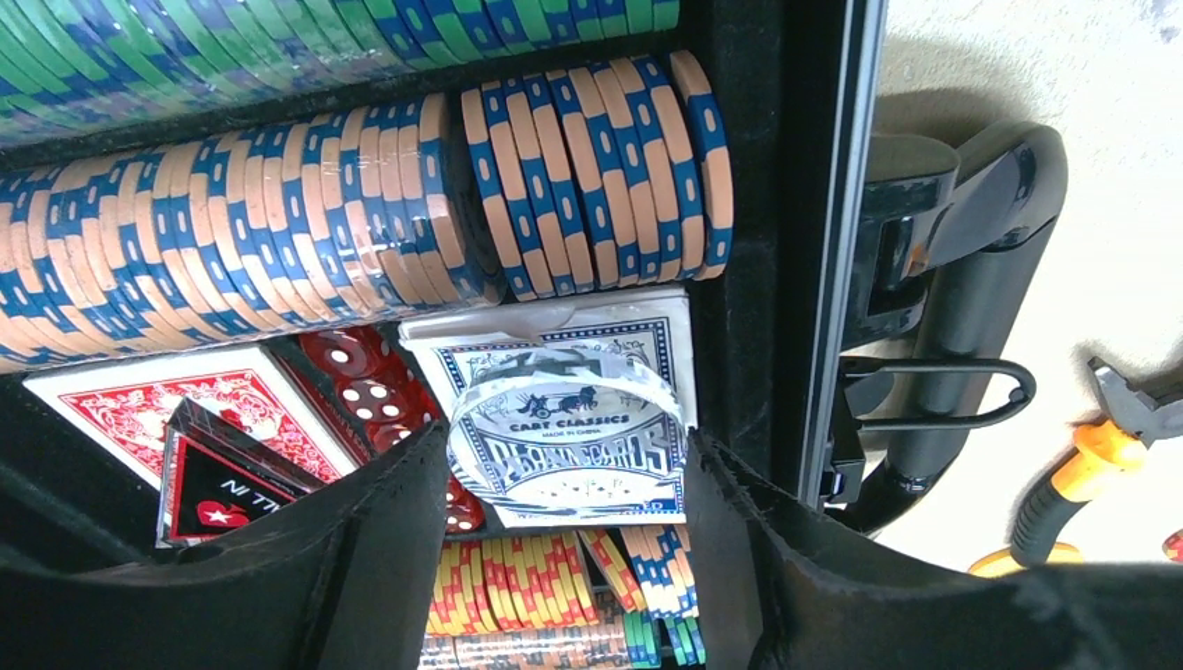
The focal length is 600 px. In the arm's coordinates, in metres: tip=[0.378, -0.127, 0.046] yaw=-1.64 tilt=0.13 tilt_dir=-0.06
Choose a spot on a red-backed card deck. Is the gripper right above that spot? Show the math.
Red-backed card deck: at (116, 397)
Spot straight below the gripper: (568, 433)
Error right in the image ≈ -0.116 m
Error up in the image ≈ 0.003 m
Image right, in the arm's axes = (cos(yaw), sin(yaw)) = (cos(-1.64), sin(-1.64)) = (-0.069, -0.998)
Image up, in the arm's axes = (-sin(yaw), cos(yaw)) = (0.998, -0.069)
Move = error right × image right + error up × image up = -0.116 × (-0.069, -0.998) + 0.003 × (0.998, -0.069) = (0.011, 0.116) m
Goal = tip + move = (0.378, -0.127) + (0.011, 0.116) = (0.389, -0.011) m
Length of the move = √(0.011² + 0.116²) = 0.117 m
Lined up (within 0.02 m)? 0.117 ≥ 0.02, so no
